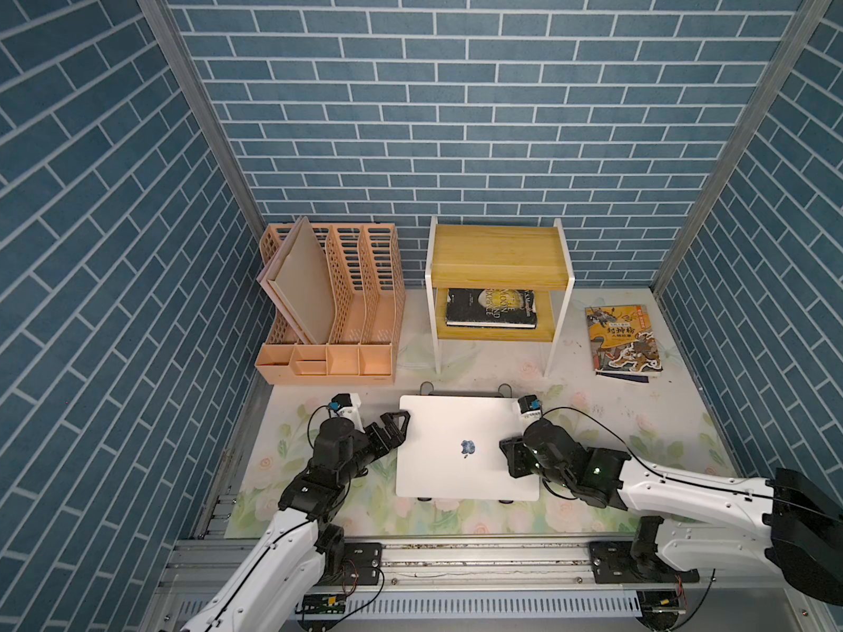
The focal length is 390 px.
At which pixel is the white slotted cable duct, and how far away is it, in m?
(573, 603), 0.714 m
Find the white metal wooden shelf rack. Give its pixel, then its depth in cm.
(459, 256), 83.6 cm
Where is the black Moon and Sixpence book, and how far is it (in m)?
(491, 308), 0.941 m
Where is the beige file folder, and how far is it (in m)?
(303, 284), 1.012 m
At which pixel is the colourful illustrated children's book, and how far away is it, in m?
(623, 340), 1.086 m
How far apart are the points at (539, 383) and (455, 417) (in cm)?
29.1
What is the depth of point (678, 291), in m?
1.18
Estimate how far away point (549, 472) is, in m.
0.67
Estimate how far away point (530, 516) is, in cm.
81.2
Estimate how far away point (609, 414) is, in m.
0.96
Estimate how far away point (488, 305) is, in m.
0.94
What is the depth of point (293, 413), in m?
0.96
